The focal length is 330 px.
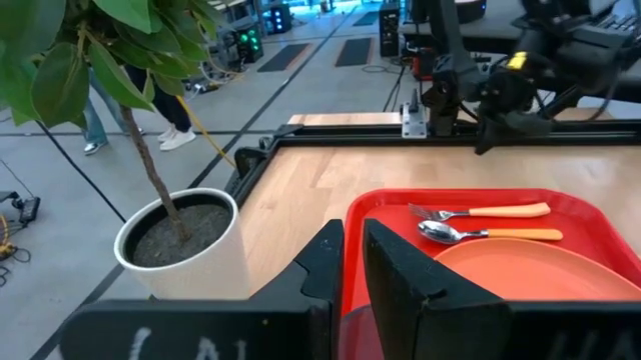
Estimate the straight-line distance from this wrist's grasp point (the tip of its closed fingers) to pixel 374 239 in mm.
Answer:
21

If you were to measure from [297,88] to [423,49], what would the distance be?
9.016ft

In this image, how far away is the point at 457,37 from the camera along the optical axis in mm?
552

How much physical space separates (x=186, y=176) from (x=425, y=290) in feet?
8.302

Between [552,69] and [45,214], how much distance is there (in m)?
2.836

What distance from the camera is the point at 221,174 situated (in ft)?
7.694

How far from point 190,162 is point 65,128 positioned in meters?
2.029

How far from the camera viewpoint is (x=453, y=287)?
62 millimetres

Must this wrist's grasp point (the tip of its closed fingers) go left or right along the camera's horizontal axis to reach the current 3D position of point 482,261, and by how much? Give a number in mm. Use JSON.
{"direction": "right", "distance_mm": 196}

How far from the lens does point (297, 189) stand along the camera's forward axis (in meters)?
0.619

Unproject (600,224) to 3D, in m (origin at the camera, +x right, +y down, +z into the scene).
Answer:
(0.379, 0.056, 0.438)

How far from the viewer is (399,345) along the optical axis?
0.071m

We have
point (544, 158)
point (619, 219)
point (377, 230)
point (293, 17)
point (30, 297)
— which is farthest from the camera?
point (293, 17)

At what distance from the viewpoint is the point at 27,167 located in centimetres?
280.4

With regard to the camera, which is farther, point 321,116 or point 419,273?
point 321,116

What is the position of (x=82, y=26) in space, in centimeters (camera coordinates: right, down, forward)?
(-13.8, -9.0, 18.4)

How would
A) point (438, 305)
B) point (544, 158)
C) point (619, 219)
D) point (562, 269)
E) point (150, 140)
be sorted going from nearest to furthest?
point (438, 305) → point (562, 269) → point (619, 219) → point (544, 158) → point (150, 140)

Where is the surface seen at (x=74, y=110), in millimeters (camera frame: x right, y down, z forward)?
(-143, -42, 185)

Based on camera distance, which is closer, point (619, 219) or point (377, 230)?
point (377, 230)

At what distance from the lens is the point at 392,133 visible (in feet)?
2.378

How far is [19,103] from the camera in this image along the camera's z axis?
18.6 centimetres

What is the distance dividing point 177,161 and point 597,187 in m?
2.621

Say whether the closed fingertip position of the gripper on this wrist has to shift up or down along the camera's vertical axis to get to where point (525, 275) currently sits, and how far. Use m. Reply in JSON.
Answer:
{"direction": "down", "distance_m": 0.094}

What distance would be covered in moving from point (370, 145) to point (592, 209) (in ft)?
1.310

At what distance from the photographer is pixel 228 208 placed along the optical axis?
0.389m

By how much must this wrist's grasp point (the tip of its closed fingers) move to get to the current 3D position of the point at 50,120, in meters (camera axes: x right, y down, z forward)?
(-0.162, -0.054, 0.069)

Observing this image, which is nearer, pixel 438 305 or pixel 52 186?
pixel 438 305
